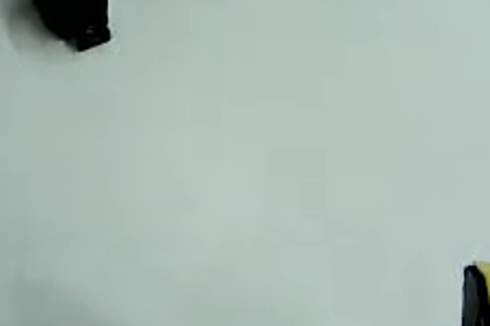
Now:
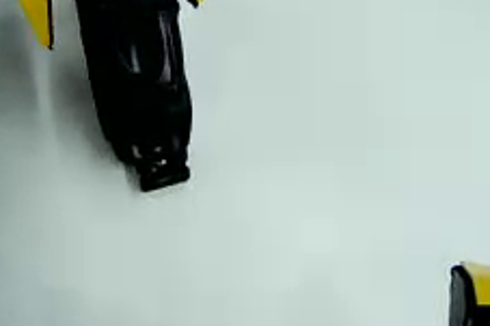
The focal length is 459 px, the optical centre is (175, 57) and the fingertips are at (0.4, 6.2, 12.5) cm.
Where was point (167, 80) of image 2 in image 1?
out of view
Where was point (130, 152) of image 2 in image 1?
[68, 33]
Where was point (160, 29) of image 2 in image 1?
out of view
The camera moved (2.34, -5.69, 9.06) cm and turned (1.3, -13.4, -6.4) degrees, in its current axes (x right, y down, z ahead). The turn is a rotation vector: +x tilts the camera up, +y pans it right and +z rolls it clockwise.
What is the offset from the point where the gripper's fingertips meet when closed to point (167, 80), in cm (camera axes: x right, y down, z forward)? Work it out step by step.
Same point in image 1: out of view, so can't triangulate
Estimated depth ≈ 20.0 cm
Right of the camera = (x - centre x) × depth / focal length = (167 - 175) × 20.0 / 459 = -0.3 cm
Down from the camera = (y - centre y) × depth / focal length = (80 - 57) × 20.0 / 459 = 1.0 cm
From the fingertips = (right, down, depth) - fingertips = (-0.3, 1.0, 20.0) - (0.4, 6.2, 12.5) = (-0.7, -5.2, 7.5) cm
Between the fingers? no
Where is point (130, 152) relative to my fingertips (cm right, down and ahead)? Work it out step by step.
Same point in image 1: (68, 33)
Lens distortion: small
Without the rotation = (68, 33) rotated by (-1.3, 13.4, 6.4) degrees = (180, 38)
Disparity in y = 38 - 152 = -114 px
Pixels from centre = 38 - 57 = -19 px
Depth = (focal length × move down - pixels from centre × move ahead) / disparity = (459 × (-5.69) - (-19) × 9.06) / (-114) = (-2611.71 - (-172.14)) / (-114) = -2439.57 / (-114) = 21.4 cm
Right of the camera = (x - centre x) × depth / focal length = (130 - 175) × 21.4 / 459 = -2.1 cm
Down from the camera = (y - centre y) × depth / focal length = (152 - 57) × 21.4 / 459 = 4.4 cm
From the fingertips = (right, down, depth) - fingertips = (-2.1, 4.4, 21.4) - (0.4, 6.2, 12.5) = (-2.5, -1.8, 8.9) cm
Between the fingers? no
